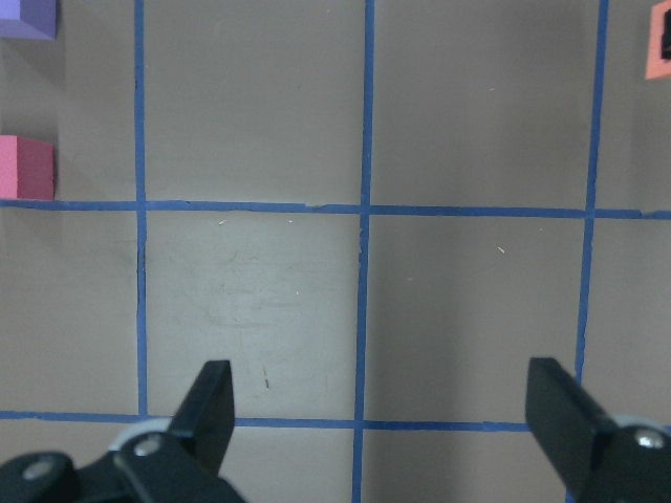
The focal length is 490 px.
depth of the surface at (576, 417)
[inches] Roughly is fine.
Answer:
It's roughly 4 in from the lens.
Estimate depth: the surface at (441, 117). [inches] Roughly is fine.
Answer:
Looks like 20 in.
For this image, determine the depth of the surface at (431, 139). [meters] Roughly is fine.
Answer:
0.52 m or so.
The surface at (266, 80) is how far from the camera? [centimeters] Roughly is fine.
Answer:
About 51 cm.
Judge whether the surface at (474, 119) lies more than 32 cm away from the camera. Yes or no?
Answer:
Yes.
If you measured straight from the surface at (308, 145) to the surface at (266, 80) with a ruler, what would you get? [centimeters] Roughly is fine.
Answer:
Around 8 cm.
